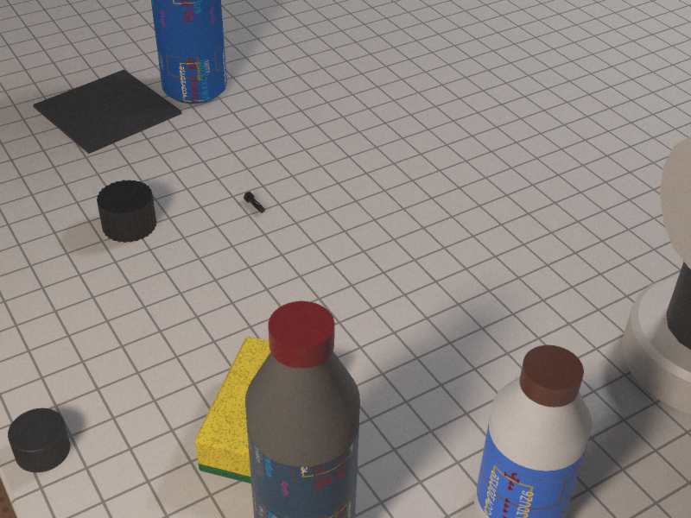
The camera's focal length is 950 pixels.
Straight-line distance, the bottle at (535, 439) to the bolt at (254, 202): 35.3 cm.
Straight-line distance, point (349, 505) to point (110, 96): 51.8 cm.
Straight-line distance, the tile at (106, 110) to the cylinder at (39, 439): 38.4 cm.
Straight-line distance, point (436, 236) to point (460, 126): 15.7 cm.
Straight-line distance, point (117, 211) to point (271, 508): 30.9 cm.
